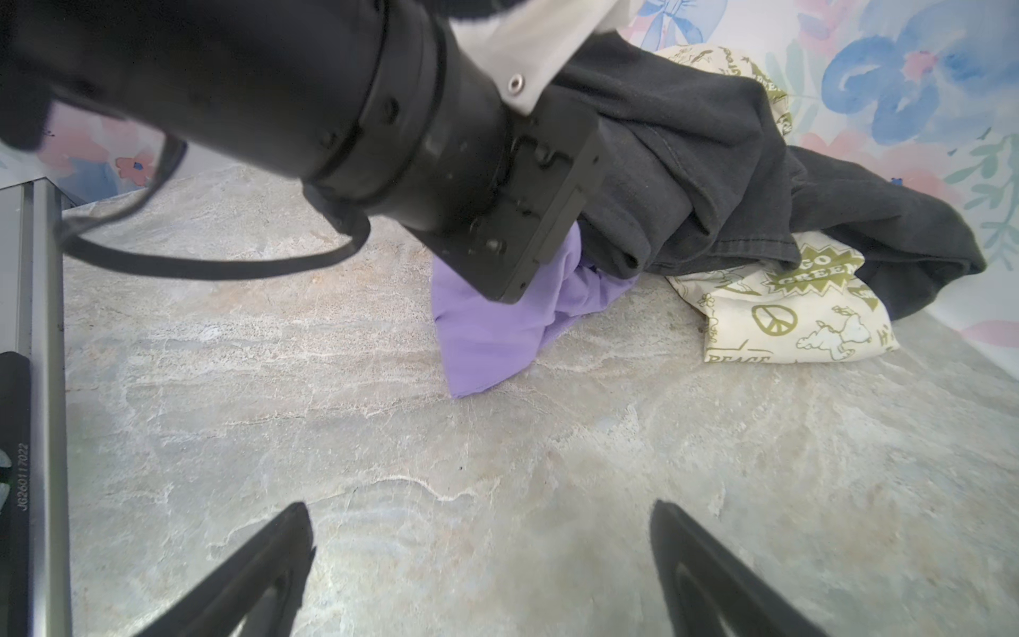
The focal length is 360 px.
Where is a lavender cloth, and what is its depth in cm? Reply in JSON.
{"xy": [479, 354], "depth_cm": 26.3}
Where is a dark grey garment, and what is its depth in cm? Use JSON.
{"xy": [709, 191], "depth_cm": 28.2}
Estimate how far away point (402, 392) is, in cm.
28.1
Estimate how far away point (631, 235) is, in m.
0.260
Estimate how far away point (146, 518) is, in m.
0.229
